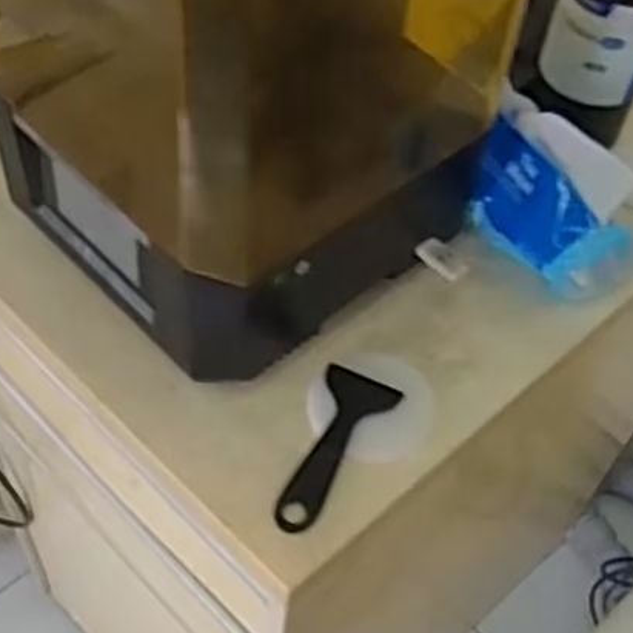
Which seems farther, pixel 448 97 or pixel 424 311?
pixel 424 311

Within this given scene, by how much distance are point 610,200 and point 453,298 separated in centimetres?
13.7

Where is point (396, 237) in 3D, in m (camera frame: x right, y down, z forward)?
(0.059, -0.056, 0.737)

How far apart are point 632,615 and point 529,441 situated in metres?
0.517

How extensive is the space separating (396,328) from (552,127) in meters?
0.189

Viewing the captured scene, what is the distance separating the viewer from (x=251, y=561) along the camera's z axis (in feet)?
2.091

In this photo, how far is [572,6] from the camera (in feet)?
2.643

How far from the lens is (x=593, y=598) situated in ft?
4.778

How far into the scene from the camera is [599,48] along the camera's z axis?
795 mm

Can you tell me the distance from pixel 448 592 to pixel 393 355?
0.905 m

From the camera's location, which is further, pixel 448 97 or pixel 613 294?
pixel 613 294

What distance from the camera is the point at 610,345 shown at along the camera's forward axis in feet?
4.547

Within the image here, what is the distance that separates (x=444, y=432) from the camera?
2.331ft

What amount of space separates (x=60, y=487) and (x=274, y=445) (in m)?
0.782

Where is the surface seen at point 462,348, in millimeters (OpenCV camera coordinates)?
(106, 24, 723)

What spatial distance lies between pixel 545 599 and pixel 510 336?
0.909 m

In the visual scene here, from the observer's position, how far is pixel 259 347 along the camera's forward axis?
0.680 m

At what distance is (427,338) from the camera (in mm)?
727

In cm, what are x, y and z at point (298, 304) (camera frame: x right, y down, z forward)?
(-1.3, -0.8, 69.0)

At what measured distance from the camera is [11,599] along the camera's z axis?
55.56 inches
